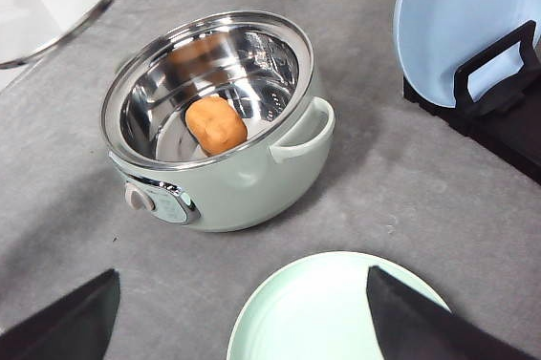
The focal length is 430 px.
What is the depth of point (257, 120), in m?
0.55
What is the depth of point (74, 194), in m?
0.61
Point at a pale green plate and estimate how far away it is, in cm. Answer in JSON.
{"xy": [304, 350], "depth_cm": 38.9}
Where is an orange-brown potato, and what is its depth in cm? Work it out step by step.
Position in the image: (217, 126)
Endpoints: (195, 137), (234, 111)
Size in pixels = √((234 - 195)² + (137 - 111)²) = 47 px
Actual size ≈ 5.3 cm
Distance from the camera = focal length × actual size / size in pixels = 430 × 5.3 / 47 = 48.5 cm
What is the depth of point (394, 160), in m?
0.49
